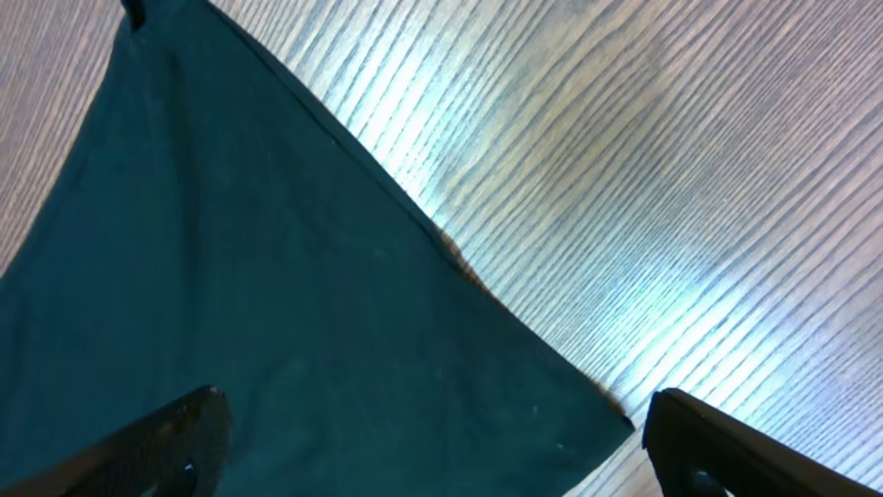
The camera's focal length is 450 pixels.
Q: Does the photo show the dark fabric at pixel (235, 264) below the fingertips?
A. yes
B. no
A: B.
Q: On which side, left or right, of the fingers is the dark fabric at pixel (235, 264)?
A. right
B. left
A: B.
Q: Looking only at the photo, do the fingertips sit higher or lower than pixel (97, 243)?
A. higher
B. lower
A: B.
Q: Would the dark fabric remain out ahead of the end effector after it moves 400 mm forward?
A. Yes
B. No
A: B.
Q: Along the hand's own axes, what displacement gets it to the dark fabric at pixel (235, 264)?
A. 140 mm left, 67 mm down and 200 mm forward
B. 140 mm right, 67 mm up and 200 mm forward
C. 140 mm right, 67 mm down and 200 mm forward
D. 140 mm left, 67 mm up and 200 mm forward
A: A.
